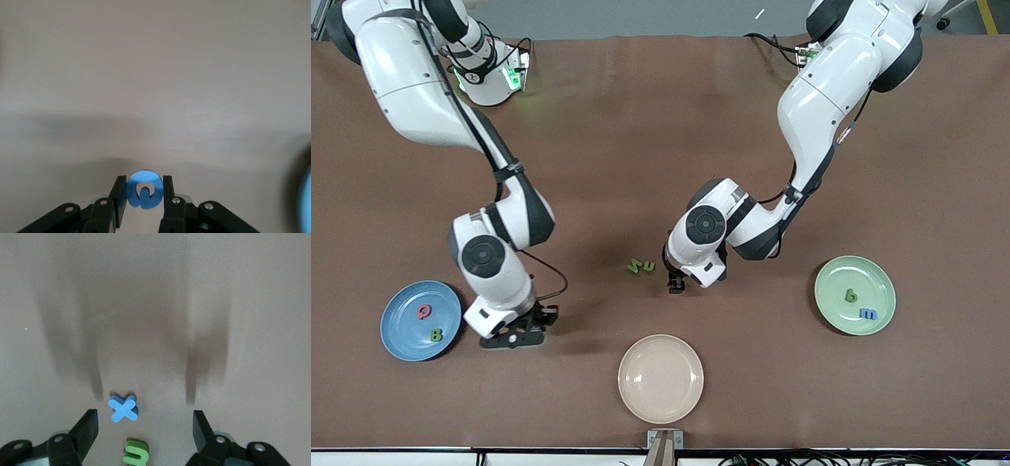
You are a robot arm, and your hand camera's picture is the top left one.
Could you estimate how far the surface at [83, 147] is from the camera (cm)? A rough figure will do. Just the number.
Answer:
23
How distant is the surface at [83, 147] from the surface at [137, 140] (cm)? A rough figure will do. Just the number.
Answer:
7
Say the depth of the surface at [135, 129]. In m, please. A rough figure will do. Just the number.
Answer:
0.23
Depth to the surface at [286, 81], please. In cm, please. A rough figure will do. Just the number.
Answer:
25
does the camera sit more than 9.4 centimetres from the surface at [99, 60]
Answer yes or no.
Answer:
Yes.
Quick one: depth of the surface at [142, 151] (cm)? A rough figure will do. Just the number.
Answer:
23
